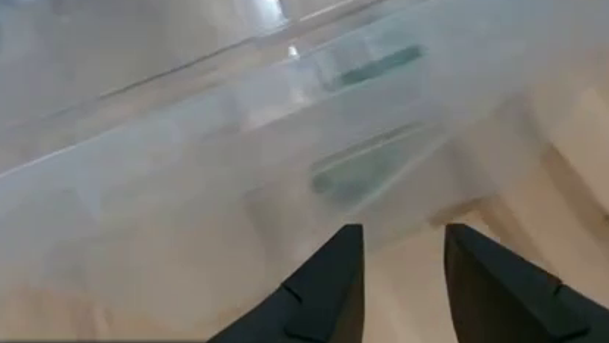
Looking through the camera, the spot at <381, 230> is about 0.258 metres away.
The depth of the spot at <147, 281> is 0.269 metres.
In camera coordinates, the spot at <50, 333> has a depth of 0.265 metres.
Of the spot at <556, 125> and the spot at <397, 339>, the more remote from the camera is the spot at <556, 125>.
The distance from the camera to the spot at <356, 155> is 0.284 metres.
The camera is separated from the spot at <71, 289> by 0.275 metres.
Going straight from the spot at <147, 281> to the spot at <381, 230> covers 0.130 metres.
